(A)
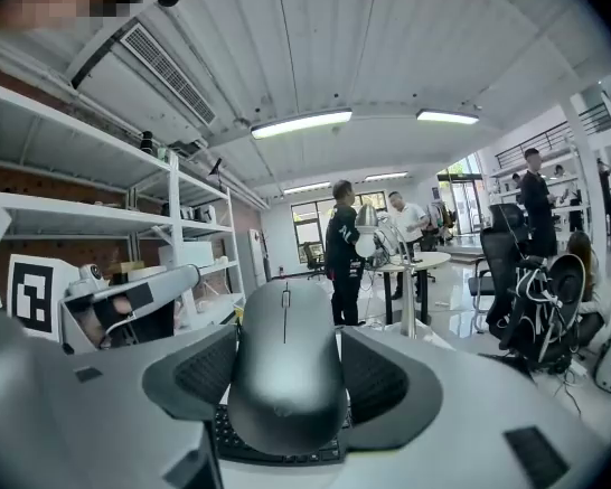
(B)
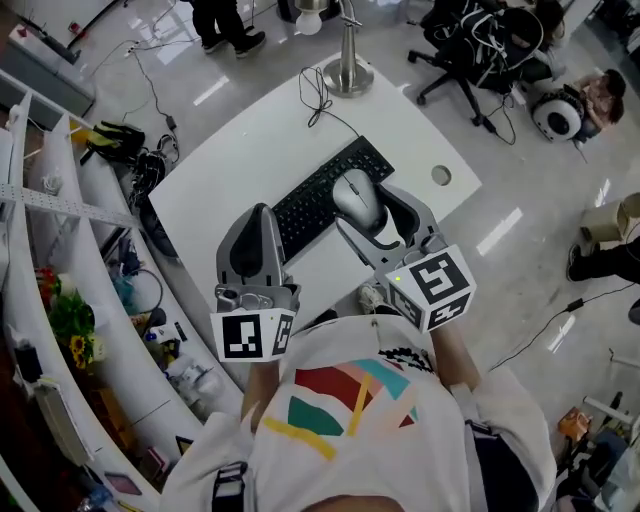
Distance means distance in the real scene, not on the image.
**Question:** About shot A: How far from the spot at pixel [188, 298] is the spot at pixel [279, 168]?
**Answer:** I get 3.48 meters.

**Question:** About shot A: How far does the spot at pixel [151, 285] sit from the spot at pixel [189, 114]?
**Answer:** Looks like 2.17 meters.

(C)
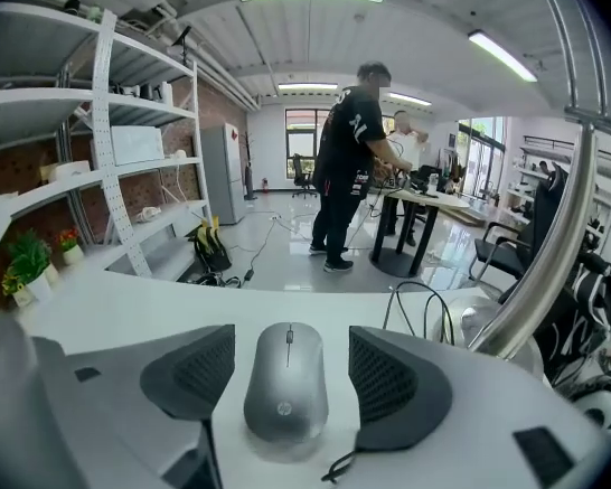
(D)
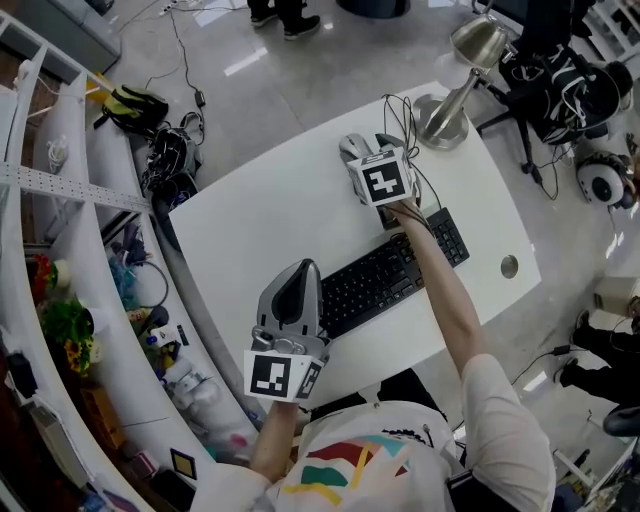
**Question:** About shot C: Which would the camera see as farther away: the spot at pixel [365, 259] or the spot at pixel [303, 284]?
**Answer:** The spot at pixel [365, 259].

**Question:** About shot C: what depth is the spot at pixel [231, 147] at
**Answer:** Estimated at 2.17 meters.

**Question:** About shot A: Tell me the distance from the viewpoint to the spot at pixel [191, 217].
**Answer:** 1.58 meters, roughly.

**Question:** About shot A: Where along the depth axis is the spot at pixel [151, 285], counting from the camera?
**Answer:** 0.12 meters, roughly.

